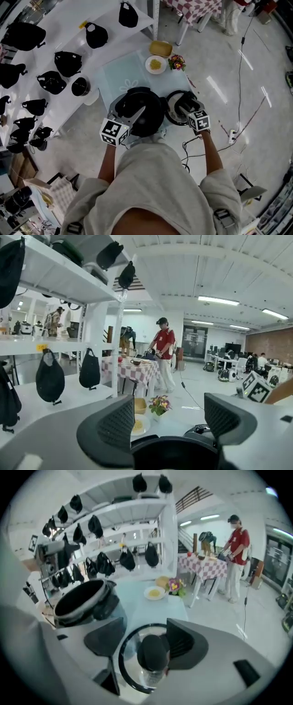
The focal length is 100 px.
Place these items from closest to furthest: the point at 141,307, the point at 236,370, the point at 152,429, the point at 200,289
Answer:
the point at 152,429 → the point at 200,289 → the point at 236,370 → the point at 141,307

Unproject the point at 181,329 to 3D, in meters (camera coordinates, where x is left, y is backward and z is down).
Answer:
(-1.579, -4.085, -1.067)

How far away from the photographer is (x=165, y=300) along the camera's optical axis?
11.441ft

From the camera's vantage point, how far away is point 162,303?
3.857 metres

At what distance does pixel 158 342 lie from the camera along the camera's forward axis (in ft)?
6.804

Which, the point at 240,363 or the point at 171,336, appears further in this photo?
the point at 240,363

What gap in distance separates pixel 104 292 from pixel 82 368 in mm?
564

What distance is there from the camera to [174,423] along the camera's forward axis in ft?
1.491

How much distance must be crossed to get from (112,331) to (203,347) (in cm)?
420.6

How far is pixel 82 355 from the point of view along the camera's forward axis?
1.162 meters

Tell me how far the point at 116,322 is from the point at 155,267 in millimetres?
2097

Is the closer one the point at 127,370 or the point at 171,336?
the point at 127,370

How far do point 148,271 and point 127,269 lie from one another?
192.7 centimetres

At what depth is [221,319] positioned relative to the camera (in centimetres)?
357.3

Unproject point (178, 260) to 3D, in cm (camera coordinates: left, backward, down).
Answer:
(-58.2, -146.6, -196.6)

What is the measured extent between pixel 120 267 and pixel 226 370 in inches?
219.66

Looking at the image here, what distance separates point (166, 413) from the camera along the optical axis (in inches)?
21.10

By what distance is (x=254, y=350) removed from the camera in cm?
293.8

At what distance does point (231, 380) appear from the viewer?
8.186 ft

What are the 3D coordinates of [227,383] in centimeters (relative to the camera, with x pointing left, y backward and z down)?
(-259.2, -238.0, 110.3)

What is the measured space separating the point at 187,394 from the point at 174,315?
11.502 ft

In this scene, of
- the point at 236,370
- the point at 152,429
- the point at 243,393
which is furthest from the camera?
the point at 236,370
